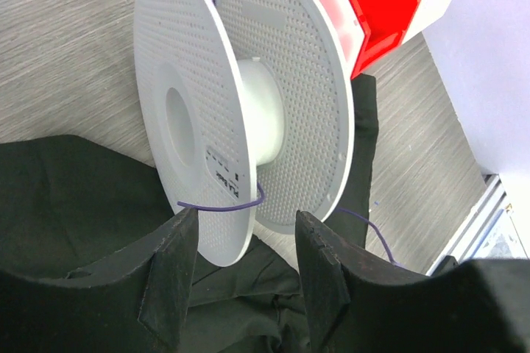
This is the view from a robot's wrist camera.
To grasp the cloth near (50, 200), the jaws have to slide left.
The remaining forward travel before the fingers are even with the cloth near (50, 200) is 7.3 cm.
